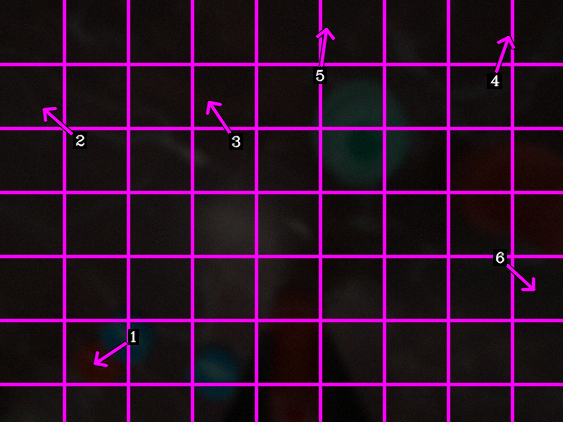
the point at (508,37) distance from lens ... 6.5 centimeters
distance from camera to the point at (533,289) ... 8.8 centimeters
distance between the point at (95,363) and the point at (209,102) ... 16.9 centimeters
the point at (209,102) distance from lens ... 8.9 centimeters
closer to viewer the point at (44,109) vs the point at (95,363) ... the point at (44,109)
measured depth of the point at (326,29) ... 7.4 centimeters
